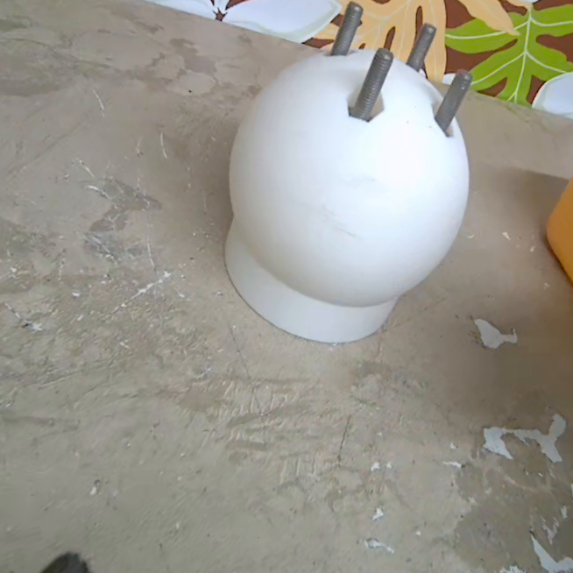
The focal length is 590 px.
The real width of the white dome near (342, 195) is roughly 10.9 cm.
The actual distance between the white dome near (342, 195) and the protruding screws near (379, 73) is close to 4.9 cm.
